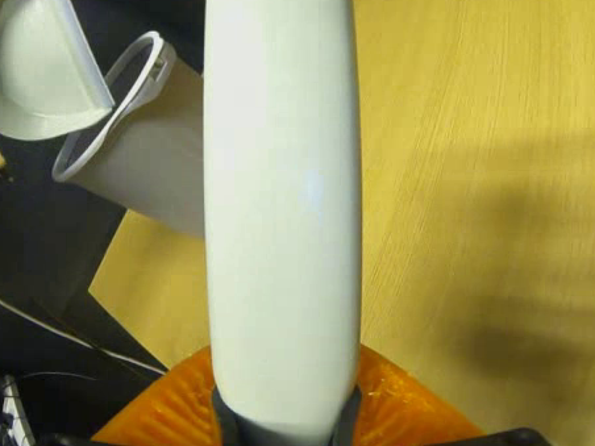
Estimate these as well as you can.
- Where along the depth axis is the spot at <345, 187>, counting from the camera? Roughly is fine. Tell me briefly.
- Maybe 0.09 metres.
- The spot at <354, 133> is how far from the camera? Roughly is fine. Tell me briefly.
- Close to 0.09 metres.
- camera to the broom at <281, 186> distance pls
Roughly is fine. Tell me briefly.
- The broom at <281, 186> sits about 0.09 metres away.
